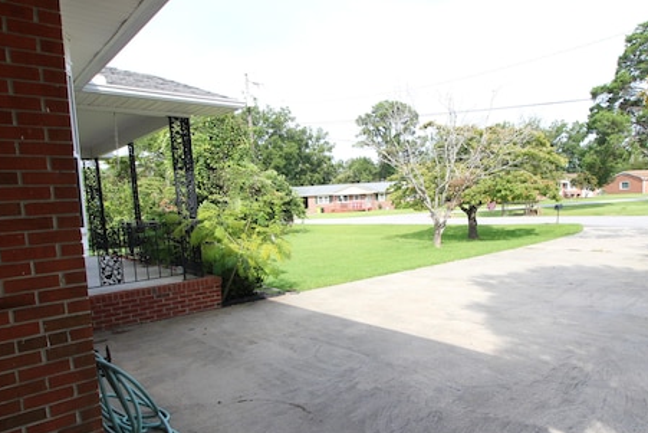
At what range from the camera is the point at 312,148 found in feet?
207

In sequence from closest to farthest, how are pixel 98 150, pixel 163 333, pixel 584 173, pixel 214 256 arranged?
pixel 163 333 < pixel 214 256 < pixel 98 150 < pixel 584 173

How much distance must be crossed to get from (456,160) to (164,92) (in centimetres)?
1179

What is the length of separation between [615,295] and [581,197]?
62175 mm

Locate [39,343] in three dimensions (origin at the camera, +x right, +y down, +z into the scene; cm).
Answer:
(-138, 63, 223)

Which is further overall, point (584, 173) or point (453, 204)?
point (584, 173)

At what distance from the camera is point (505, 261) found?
10647 mm

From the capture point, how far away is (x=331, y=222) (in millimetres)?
35164

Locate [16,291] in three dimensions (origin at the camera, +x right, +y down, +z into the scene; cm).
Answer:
(-144, 37, 219)

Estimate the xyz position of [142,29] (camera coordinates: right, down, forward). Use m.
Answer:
(-1.73, -1.80, 4.57)

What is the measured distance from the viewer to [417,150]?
16294 mm

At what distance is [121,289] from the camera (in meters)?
6.30

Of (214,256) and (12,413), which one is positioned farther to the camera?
(214,256)

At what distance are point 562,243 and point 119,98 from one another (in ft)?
42.5

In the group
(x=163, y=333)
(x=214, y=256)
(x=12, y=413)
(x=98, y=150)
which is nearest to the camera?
(x=12, y=413)

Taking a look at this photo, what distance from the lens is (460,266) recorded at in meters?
10.2

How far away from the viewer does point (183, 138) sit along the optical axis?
24.5 ft

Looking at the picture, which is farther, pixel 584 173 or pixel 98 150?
pixel 584 173

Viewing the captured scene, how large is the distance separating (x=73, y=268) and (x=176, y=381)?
2178 millimetres

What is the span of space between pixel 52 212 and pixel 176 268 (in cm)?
614

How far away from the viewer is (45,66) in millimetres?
2358

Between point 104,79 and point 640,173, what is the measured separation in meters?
79.4

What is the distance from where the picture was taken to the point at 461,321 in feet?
18.1
